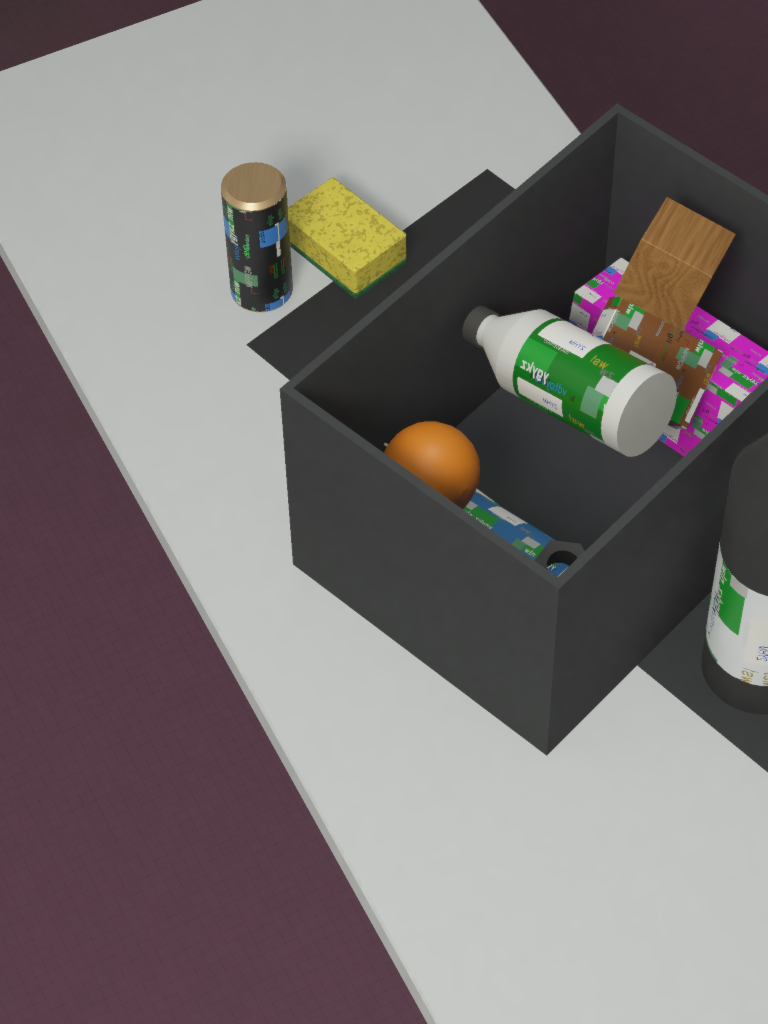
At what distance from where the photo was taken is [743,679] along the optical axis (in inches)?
74.09

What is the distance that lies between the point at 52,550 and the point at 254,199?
3.844ft

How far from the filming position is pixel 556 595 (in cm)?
172.5

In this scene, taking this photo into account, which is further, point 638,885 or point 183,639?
point 183,639

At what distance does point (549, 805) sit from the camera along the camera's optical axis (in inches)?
73.68

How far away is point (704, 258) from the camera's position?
190.6 centimetres

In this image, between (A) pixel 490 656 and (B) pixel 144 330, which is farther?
(B) pixel 144 330

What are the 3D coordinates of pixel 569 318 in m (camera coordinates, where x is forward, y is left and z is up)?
(2.050, -0.149, 0.155)

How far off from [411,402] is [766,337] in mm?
291

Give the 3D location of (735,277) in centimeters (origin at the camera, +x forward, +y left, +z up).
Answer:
(200.7, -27.6, 18.4)

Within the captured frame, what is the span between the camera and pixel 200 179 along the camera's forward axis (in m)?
2.25

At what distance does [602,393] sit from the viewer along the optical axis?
1849 millimetres

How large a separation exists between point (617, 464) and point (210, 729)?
1056 mm

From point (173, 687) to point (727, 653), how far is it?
4.127 feet

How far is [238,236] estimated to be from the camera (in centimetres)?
207.7

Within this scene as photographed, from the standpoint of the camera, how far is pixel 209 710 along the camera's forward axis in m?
3.00

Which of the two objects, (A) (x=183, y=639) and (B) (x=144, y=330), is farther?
(A) (x=183, y=639)
